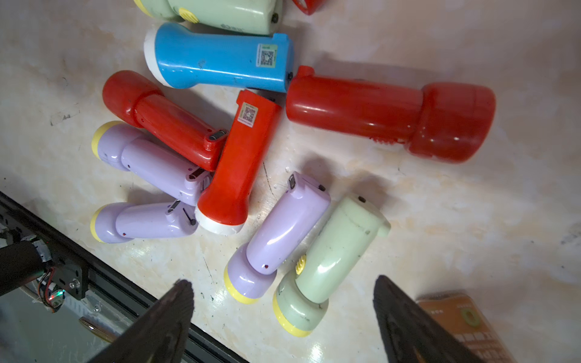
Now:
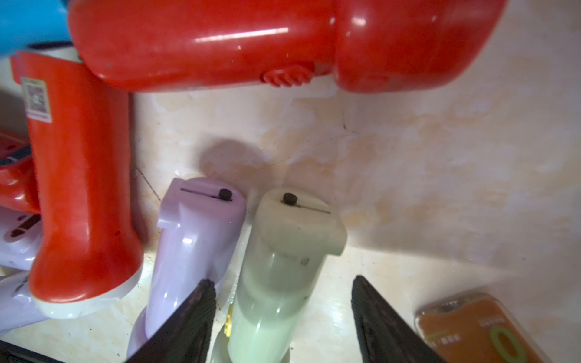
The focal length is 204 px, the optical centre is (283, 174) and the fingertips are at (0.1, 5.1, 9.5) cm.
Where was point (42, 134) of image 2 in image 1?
[243, 131]
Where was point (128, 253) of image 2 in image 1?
[247, 208]
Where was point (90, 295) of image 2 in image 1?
[228, 223]
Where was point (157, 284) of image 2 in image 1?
[272, 227]
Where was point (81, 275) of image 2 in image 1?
[229, 210]
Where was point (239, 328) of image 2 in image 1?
[311, 267]
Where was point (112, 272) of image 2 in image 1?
[240, 215]
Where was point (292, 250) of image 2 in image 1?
[362, 224]
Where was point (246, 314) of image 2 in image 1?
[323, 256]
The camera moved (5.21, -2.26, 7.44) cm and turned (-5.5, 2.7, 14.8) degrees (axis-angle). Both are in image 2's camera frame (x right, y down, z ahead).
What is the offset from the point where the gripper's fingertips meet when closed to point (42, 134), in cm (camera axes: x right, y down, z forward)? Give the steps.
In image 1: (243, 131)
Lens distortion: small
Corrected for the turn = (243, 131) rotated by (5.5, -2.7, -14.8) degrees = (219, 123)
Disparity in x = 219 - 42 = 177 px
Pixels from centre = 219 - 283 = -64 px
Depth = (focal length * move right - pixels from centre * move ahead) / disparity = (204 * 5.21 - (-64) * 7.44) / 177 = (1062.84 - (-476.16)) / 177 = 1539 / 177 = 8.7 cm
Right of the camera = (x - centre x) * depth / focal length = (42 - 283) * 8.7 / 204 = -10.3 cm
Down from the camera = (y - centre y) * depth / focal length = (134 - 174) * 8.7 / 204 = -1.7 cm
From the fingertips = (right, down, depth) - fingertips = (-10.3, -1.7, 8.7) - (0.1, 5.1, 9.5) = (-10.4, -6.8, -0.8) cm
Would the fingertips close on that exact spot? no
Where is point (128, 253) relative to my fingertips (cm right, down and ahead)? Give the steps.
In image 1: (247, 208)
Lens distortion: small
Corrected for the turn = (247, 208) rotated by (5.5, -2.7, -14.8) degrees = (245, 198)
Disparity in x = 245 - 128 = 117 px
Pixels from centre = 245 - 283 = -38 px
Depth = (focal length * move right - pixels from centre * move ahead) / disparity = (204 * 5.21 - (-38) * 7.44) / 117 = (1062.84 - (-282.72)) / 117 = 1345.56 / 117 = 11.5 cm
Right of the camera ≈ -8.7 cm
Down from the camera ≈ 4.2 cm
From the fingertips = (right, down, depth) - fingertips = (-8.7, 4.2, 11.5) - (0.1, 5.1, 9.5) = (-8.8, -0.9, 2.0) cm
Would the fingertips close on that exact spot? no
